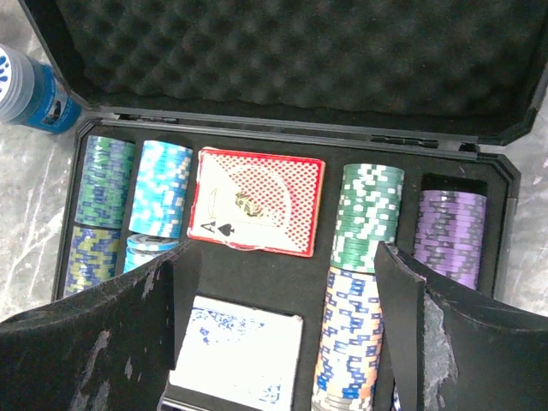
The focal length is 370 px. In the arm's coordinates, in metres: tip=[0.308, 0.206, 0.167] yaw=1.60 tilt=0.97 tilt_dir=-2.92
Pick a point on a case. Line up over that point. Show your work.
Case: at (392, 83)
Spot straight below the gripper: (333, 243)
Error right in the image ≈ 0.039 m
Error up in the image ≈ 0.103 m
Image right, in the arm's axes = (cos(yaw), sin(yaw)) = (cos(1.60), sin(1.60)) = (-0.029, 1.000)
Image up, in the arm's axes = (-sin(yaw), cos(yaw)) = (-1.000, -0.029)
Move = error right · image right + error up · image up = 0.039 · (-0.029, 1.000) + 0.103 · (-1.000, -0.029) = (-0.104, 0.036) m
New position = tip + move = (0.308, 0.206) + (-0.104, 0.036) = (0.204, 0.242) m
Distance to move = √((-0.104)² + 0.036²) = 0.110 m
Lined up already (within 0.02 m)? 0.110 ≥ 0.02, so no
